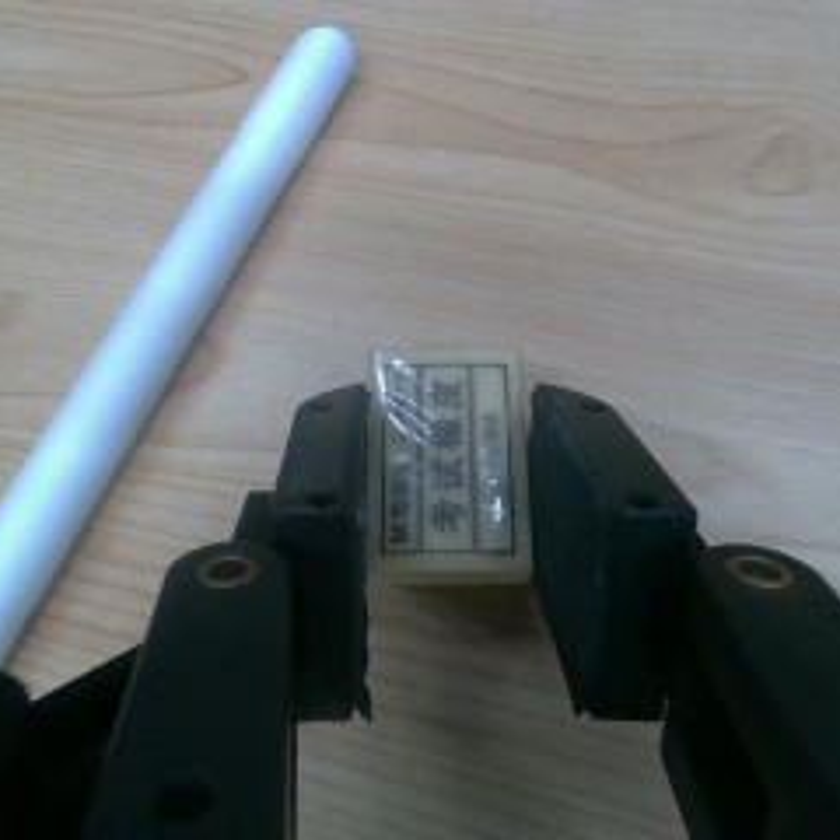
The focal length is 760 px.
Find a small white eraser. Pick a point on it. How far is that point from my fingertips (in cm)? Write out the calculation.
Where the fingertips would meet: pixel (433, 463), depth ≈ 11.2 cm
Small white eraser: pixel (449, 463), depth ≈ 9.4 cm
Forward = object depth - fingertip depth = 9.4 - 11.2 = -1.8 cm
Right of the fingertips ≈ 0.1 cm
Down from the fingertips ≈ -0.1 cm
Distance = √(forward² + right² + down²) = √((-1.8)² + 0.1² + (-0.1)²) = 1.8 cm
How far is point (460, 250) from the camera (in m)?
0.136
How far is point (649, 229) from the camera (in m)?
0.134
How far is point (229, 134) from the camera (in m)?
0.152
